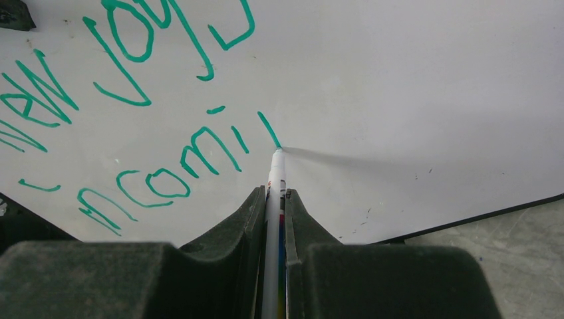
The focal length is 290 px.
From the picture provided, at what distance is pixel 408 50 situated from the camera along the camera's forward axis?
0.151 meters

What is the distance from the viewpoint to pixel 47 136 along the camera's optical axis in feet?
0.633

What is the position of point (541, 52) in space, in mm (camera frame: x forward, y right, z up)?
(151, 134, 56)

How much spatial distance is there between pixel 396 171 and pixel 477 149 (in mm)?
55

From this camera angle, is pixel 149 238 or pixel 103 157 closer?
pixel 103 157

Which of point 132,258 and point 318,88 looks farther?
point 318,88

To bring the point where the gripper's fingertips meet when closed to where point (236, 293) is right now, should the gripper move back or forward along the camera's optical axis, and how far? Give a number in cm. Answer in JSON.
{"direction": "back", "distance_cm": 8.4}

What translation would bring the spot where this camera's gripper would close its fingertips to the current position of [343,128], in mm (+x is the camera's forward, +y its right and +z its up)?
(35, 42, 38)

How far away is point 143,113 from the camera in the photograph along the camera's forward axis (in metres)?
0.180

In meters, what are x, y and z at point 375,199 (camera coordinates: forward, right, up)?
(0.225, 0.069, -0.032)

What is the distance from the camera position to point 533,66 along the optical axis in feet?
0.510

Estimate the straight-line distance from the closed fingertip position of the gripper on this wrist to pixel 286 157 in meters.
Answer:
0.055

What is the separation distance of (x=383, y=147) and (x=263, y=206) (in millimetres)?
106

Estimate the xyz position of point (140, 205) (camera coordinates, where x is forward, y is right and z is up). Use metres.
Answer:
(0.237, -0.122, -0.039)

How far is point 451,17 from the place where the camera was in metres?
0.140

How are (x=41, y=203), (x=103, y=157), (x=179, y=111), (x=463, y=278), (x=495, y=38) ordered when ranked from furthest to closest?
1. (x=41, y=203)
2. (x=103, y=157)
3. (x=179, y=111)
4. (x=495, y=38)
5. (x=463, y=278)

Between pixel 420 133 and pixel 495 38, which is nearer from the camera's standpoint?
pixel 495 38

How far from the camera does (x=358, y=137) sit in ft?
0.619

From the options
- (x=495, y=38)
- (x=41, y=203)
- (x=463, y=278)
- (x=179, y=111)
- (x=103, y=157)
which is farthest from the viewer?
(x=41, y=203)

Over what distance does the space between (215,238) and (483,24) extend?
0.160 metres

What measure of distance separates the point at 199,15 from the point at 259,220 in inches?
4.19

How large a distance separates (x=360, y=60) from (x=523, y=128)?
0.392 feet

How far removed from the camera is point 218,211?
238mm

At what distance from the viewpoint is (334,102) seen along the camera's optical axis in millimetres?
172

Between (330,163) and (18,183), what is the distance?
24.1cm

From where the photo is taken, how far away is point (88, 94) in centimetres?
17.2

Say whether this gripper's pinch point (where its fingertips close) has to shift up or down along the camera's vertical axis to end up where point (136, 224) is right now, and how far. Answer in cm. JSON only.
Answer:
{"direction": "down", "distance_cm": 4.0}
